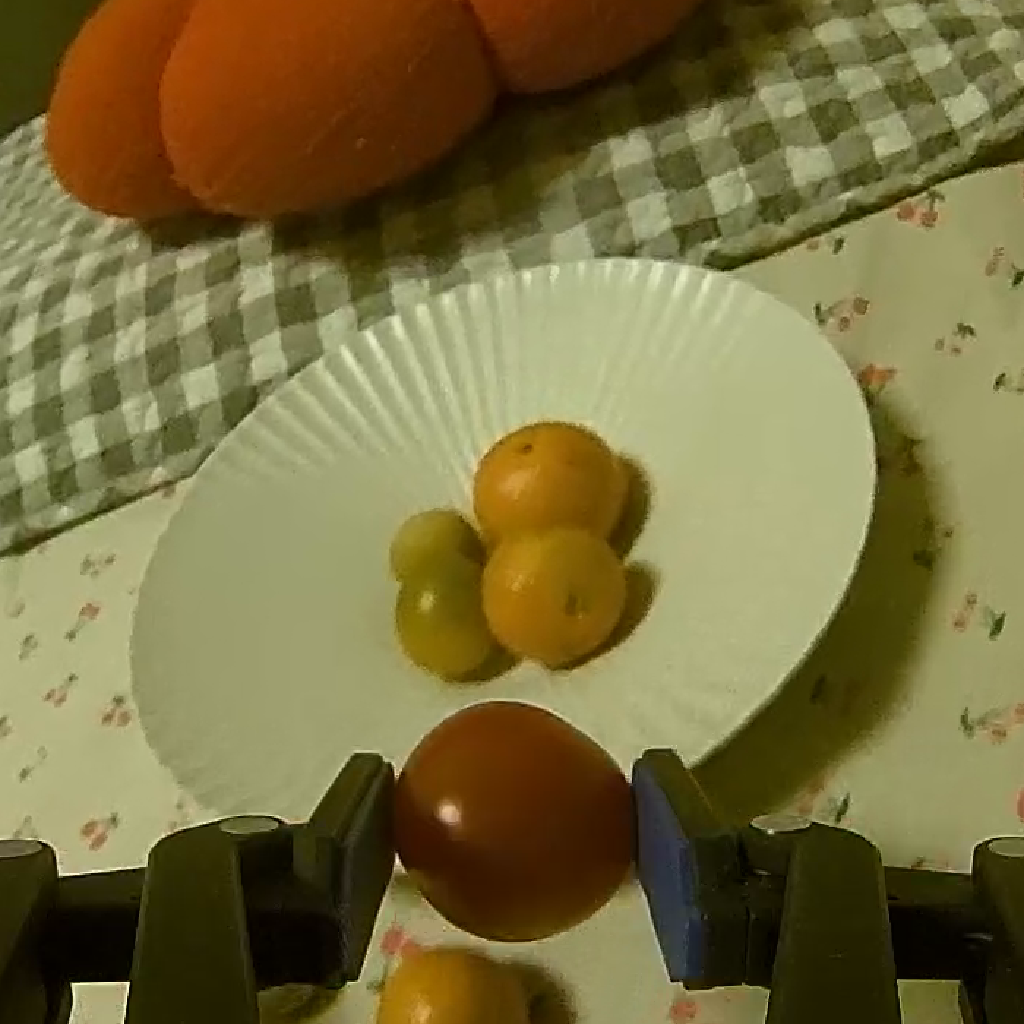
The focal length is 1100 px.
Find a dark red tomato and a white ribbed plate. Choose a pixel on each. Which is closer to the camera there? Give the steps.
Dark red tomato: pixel (509, 815), depth ≈ 12.4 cm
White ribbed plate: pixel (265, 656), depth ≈ 29.7 cm
Depths: 12.4 < 29.7
Closer to the camera: dark red tomato
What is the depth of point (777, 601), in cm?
23.9
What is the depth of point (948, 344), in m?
0.31
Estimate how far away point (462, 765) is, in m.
0.13
